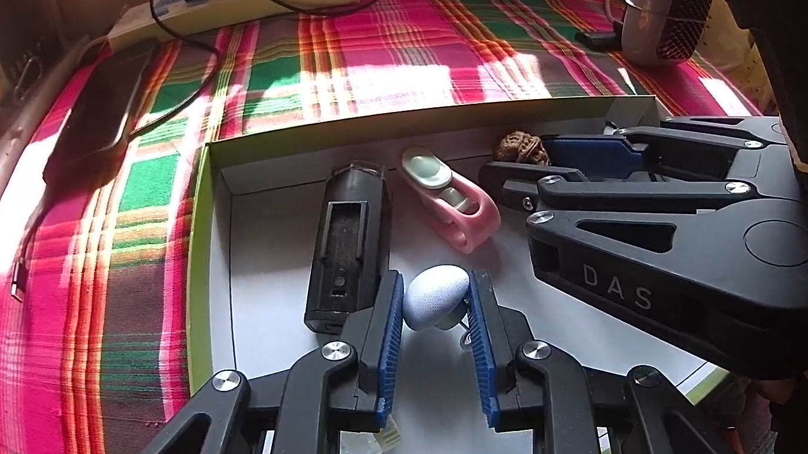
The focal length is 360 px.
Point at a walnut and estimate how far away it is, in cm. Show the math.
Pixel: (521, 148)
Edge pixels: (498, 145), (545, 149)
Span in the image = √((545 − 498)² + (149 − 145)²) = 47 px
Actual span ≈ 2.2 cm
Distance from the camera = focal length × actual span / span in the image = 360 × 2.2 / 47 = 16.9 cm
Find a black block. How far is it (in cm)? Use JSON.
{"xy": [351, 242], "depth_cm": 12.3}
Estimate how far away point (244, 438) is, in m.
0.054
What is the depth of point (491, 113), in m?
0.163
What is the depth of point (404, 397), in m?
0.110
